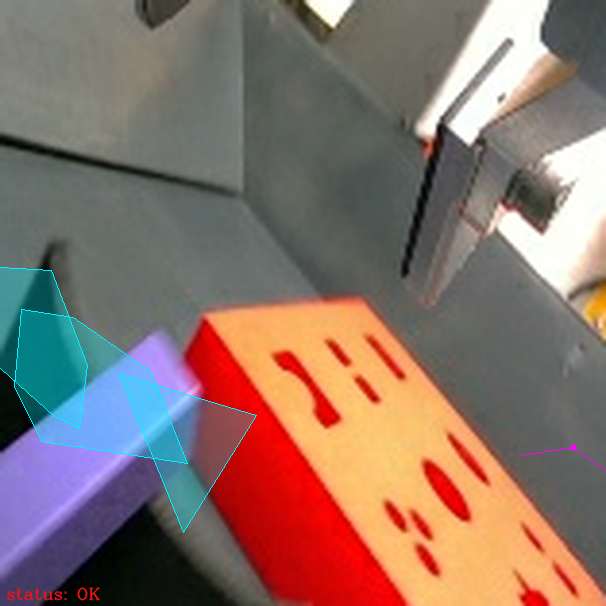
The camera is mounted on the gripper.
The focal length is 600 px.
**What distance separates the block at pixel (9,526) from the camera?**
Approx. 0.137 meters.

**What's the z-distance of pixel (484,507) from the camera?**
Approx. 0.387 meters.

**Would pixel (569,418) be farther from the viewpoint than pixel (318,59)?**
No.

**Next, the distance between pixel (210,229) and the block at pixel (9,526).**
Approx. 0.399 meters.

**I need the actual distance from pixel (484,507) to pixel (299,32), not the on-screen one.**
Approx. 0.424 meters.

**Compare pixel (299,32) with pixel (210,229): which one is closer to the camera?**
Pixel (210,229).

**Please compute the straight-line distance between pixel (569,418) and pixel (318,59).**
Approx. 0.356 meters.

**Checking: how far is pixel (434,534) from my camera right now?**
Approx. 0.316 meters.

